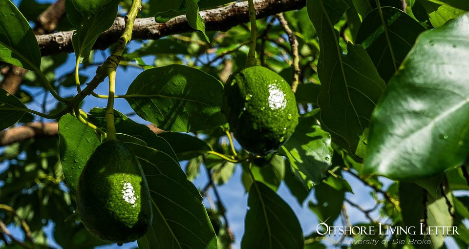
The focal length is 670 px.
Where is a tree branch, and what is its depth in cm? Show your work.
Position in the image: (293, 51)
Endpoints: (282, 13), (295, 91)
Apparent size = sqrt((295 - 282)^2 + (91 - 13)^2) = 79 px
Real size ≈ 12.5 cm
Depth = focal length * real size / apparent size = 670 * 12.5 / 79 = 106.0 cm
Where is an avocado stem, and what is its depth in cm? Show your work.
Position in the image: (111, 106)
Endpoints: (110, 139), (111, 68)
Apparent size = sqrt((111 - 110)^2 + (139 - 68)^2) = 71 px
Real size ≈ 7.6 cm
Depth = focal length * real size / apparent size = 670 * 7.6 / 71 = 71.7 cm
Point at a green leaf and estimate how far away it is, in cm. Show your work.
Position in the image: (177, 98)
Endpoints: (127, 90), (220, 106)
Apparent size = sqrt((220 - 127)^2 + (106 - 90)^2) = 94 px
Real size ≈ 11.5 cm
Depth = focal length * real size / apparent size = 670 * 11.5 / 94 = 82.0 cm
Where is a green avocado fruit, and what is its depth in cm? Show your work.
Position in the image: (114, 195)
Endpoints: (106, 141), (121, 242)
Apparent size = sqrt((121 - 106)^2 + (242 - 141)^2) = 102 px
Real size ≈ 10.0 cm
Depth = focal length * real size / apparent size = 670 * 10.0 / 102 = 65.7 cm
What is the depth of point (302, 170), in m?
0.894
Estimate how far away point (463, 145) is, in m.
0.532
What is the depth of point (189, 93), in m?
0.806
